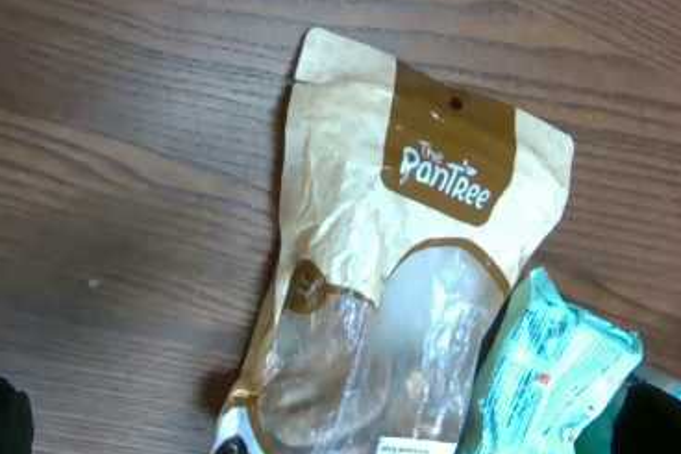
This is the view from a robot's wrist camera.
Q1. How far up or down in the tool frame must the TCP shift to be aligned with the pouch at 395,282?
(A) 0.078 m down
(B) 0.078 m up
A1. (A) 0.078 m down

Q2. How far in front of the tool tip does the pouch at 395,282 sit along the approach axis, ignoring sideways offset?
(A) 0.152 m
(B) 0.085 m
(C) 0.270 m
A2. (A) 0.152 m

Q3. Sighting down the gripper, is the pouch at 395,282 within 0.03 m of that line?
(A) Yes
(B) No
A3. (B) No

